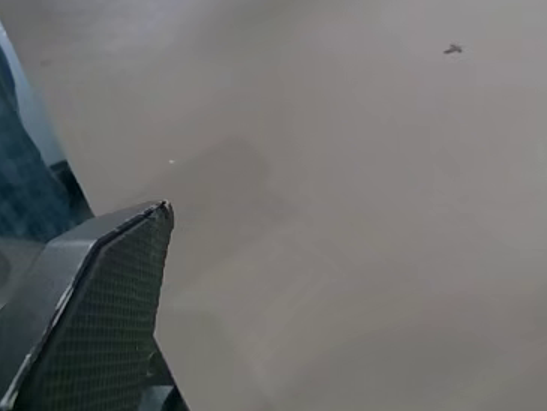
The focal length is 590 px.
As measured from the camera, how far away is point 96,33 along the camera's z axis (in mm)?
345

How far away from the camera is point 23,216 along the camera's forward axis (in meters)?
0.883

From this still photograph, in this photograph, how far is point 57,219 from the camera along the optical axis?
92.7 cm

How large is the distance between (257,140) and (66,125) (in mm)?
102

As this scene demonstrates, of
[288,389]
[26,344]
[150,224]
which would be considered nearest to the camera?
[26,344]

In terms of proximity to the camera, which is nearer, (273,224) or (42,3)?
(273,224)

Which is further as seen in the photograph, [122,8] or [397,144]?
[122,8]

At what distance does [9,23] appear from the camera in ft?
1.212

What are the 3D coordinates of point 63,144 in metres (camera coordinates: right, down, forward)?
(-0.100, -0.030, 0.292)

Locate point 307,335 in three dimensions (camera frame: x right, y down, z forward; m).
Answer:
(0.012, 0.043, 0.202)

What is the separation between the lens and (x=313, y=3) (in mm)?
320

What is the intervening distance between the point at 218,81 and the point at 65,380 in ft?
0.800

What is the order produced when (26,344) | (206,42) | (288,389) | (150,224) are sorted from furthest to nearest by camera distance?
(206,42), (288,389), (150,224), (26,344)

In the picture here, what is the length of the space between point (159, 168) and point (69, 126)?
0.206 ft

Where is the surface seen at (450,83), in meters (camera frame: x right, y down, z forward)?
(0.080, -0.055, 0.258)

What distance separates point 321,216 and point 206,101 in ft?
0.315

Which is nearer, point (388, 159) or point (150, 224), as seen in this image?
point (150, 224)

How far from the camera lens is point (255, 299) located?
0.706 ft

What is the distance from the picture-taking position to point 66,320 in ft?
0.222

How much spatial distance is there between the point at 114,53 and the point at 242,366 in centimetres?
20.4

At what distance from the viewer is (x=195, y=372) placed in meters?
0.204

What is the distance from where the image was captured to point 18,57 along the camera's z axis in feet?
1.133

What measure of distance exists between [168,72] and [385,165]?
134 mm
